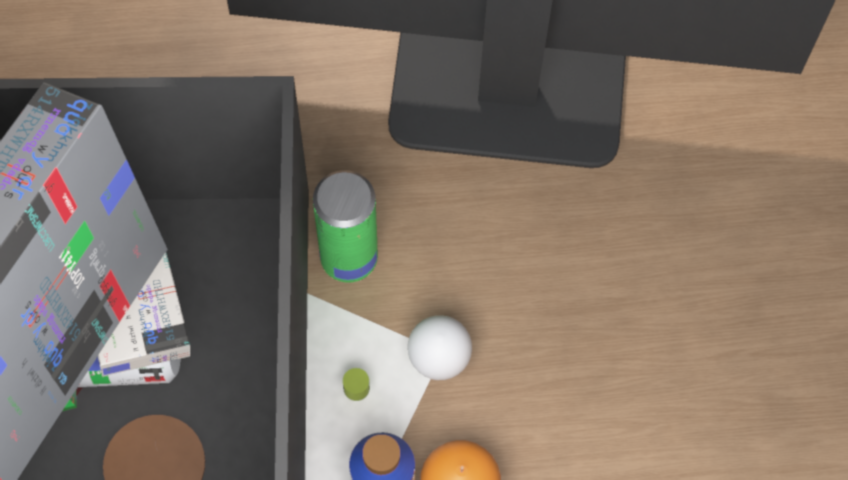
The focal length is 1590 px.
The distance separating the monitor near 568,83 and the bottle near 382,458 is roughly 0.4 m.
